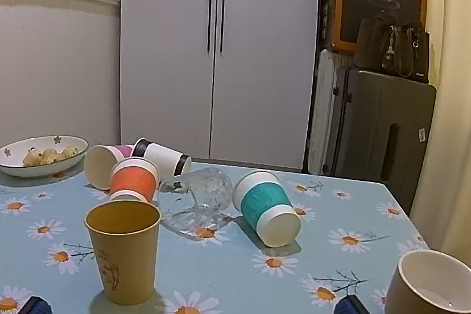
Q1. quick one: does the teal-sleeved cup near x=259, y=195 move right or left to get to the brown paper cup near x=136, y=249?
Options: left | right
A1. left

Q2. In this photo, which way must the teal-sleeved cup near x=259, y=195 travel vertically to reach the brown paper cup near x=136, y=249: up or down?
Options: down | up
A2. down

Q3. The teal-sleeved cup near x=259, y=195 is where the orange-sleeved cup near x=136, y=177 has to end up. Which way does it move, left or right?
Options: left | right
A3. right

Q4. Is the teal-sleeved cup near x=259, y=195 wider than 0.09 m in width?
Options: Yes | No
A4. No

Q5. The gripper's maximum opening is 0.02 m. Is the brown paper cup near x=136, y=249 narrow enough to go between the fingers?
Options: Yes | No
A5. No

Q6. Image-space vertical direction needed to move the brown paper cup near x=136, y=249 onto the orange-sleeved cup near x=136, y=177: up or down?
Options: up | down
A6. up

